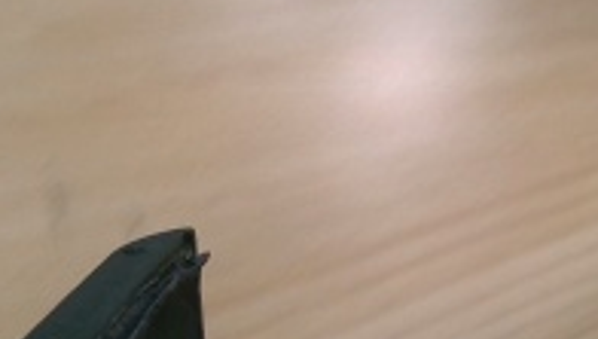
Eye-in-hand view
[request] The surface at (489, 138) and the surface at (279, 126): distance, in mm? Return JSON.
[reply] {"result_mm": 83}
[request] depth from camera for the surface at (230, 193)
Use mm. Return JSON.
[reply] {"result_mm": 232}
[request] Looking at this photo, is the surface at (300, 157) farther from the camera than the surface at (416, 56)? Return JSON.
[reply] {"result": false}
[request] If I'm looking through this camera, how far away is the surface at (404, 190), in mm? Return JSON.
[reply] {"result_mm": 236}
